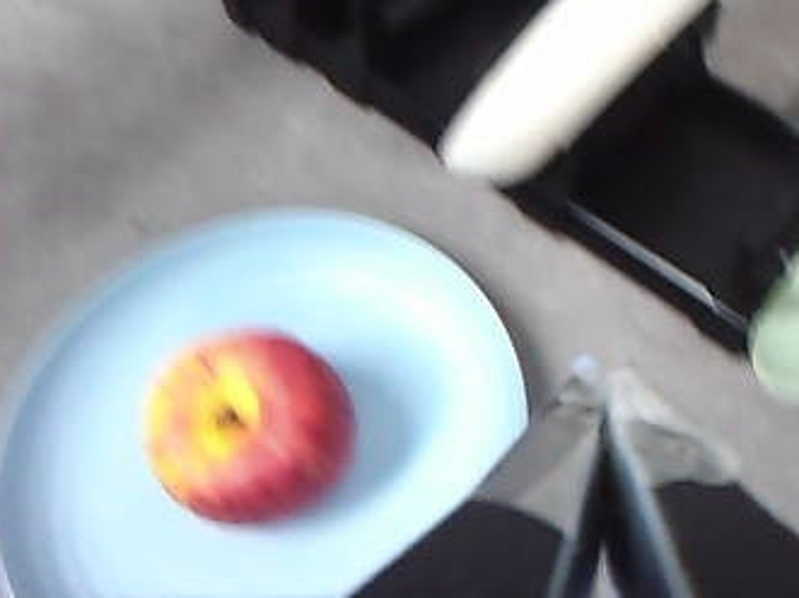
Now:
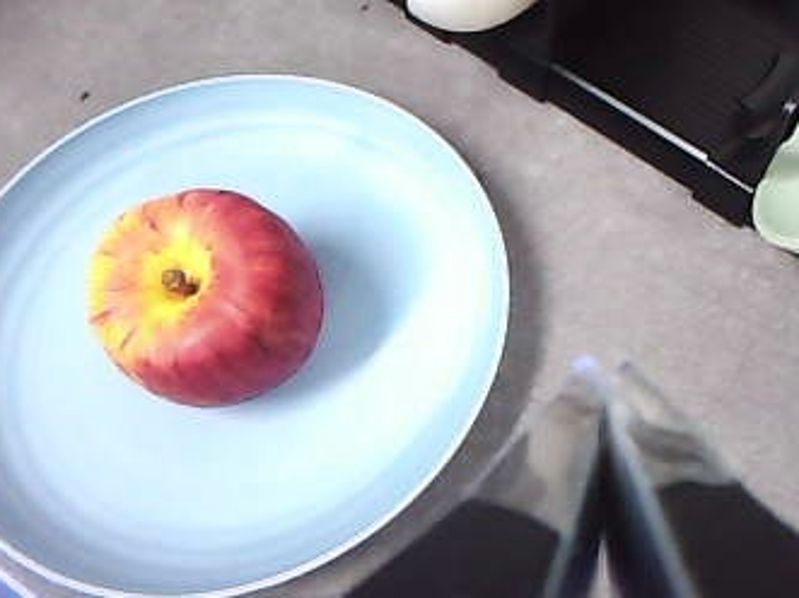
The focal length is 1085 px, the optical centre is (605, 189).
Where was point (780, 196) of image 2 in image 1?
[778, 335]
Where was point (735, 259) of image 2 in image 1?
[736, 391]
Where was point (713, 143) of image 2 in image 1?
[716, 278]
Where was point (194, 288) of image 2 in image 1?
[243, 425]
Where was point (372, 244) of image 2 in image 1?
[402, 374]
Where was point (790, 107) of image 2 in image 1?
[787, 254]
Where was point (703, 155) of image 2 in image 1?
[707, 291]
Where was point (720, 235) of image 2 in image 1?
[722, 367]
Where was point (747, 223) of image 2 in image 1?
[747, 359]
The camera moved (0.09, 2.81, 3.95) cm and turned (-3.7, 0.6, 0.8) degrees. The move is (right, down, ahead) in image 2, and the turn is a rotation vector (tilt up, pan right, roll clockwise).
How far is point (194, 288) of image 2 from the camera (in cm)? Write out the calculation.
In image 1: (243, 425)
Lens distortion: small
Corrected for the turn = (243, 425) rotated by (3.7, -0.6, -0.8) degrees = (238, 358)
Parallax in y = 358 - 288 = 70 px
Pixels from centre = 358 - 189 = 169 px
Depth = (focal length × move down - pixels from centre × move ahead) / parallax = (1085 × 2.81 - 169 × 3.95) / 70 = (3048.85 - 667.55) / 70 = 2381.3 / 70 = 34.0 cm
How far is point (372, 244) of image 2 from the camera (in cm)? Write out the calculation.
In image 1: (402, 374)
Lens distortion: small
Corrected for the turn = (402, 374) rotated by (3.7, -0.6, -0.8) degrees = (394, 306)
Parallax in y = 306 - 244 = 62 px
Pixels from centre = 306 - 189 = 117 px
Depth = (focal length × move down - pixels from centre × move ahead) / parallax = (1085 × 2.81 - 117 × 3.95) / 62 = (3048.85 - 462.15) / 62 = 2586.7 / 62 = 41.7 cm
